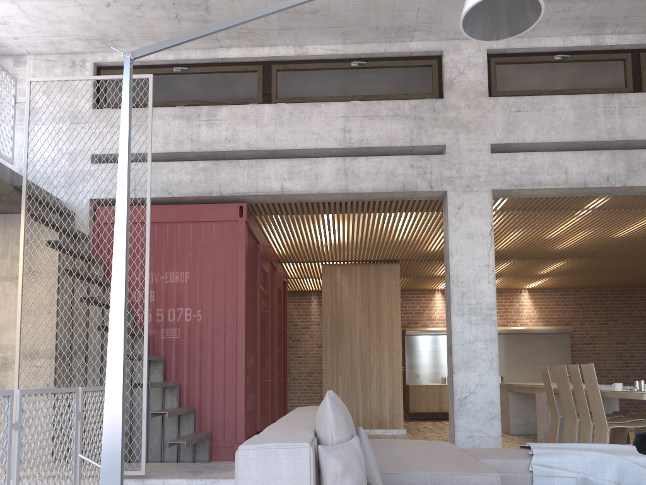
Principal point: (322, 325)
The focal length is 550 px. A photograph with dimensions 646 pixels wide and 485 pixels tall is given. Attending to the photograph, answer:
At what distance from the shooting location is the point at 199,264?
6728mm

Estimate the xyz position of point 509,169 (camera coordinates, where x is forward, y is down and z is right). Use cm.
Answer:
(654, -185, 221)

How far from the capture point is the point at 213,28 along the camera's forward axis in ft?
9.43

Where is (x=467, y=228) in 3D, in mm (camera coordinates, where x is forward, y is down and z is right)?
(6502, -1146, 1694)

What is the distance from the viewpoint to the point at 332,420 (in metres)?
2.65

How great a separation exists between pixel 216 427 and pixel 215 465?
21.1 inches

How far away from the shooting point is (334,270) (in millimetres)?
10485

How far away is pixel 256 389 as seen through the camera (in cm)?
756

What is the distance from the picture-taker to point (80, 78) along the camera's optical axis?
5814 millimetres

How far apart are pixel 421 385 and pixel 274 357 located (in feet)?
15.9

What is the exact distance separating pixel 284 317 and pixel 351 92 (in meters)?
5.35

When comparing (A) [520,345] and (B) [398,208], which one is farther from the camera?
(A) [520,345]

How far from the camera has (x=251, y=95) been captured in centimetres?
687

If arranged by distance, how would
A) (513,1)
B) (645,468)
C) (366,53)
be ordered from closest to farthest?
(513,1) < (645,468) < (366,53)

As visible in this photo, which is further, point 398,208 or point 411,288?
point 411,288

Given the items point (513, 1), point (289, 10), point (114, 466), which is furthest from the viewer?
point (289, 10)

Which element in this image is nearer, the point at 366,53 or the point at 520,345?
the point at 366,53

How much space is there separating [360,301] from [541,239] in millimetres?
3322

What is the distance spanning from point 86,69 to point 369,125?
3.60 meters

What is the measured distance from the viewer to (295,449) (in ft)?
7.77

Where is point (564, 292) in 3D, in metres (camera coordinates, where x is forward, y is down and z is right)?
(14.22, -0.87, 6.22)

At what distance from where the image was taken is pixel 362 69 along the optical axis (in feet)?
22.4

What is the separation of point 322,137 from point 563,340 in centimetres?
958
